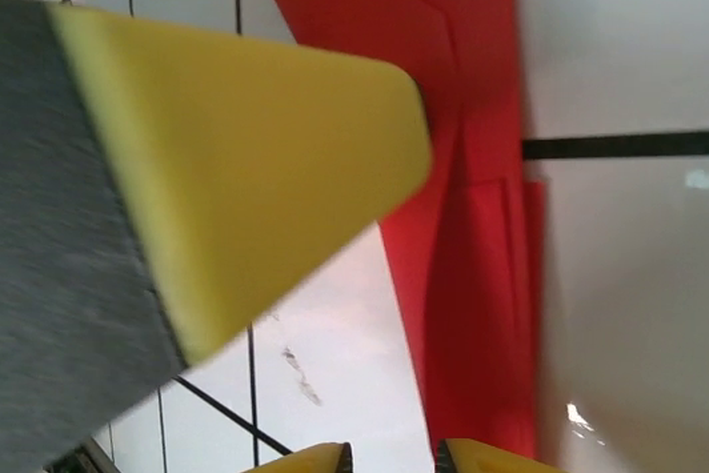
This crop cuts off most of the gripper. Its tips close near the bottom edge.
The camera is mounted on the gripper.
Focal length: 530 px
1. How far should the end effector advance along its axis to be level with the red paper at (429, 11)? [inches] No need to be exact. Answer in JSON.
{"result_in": 2}
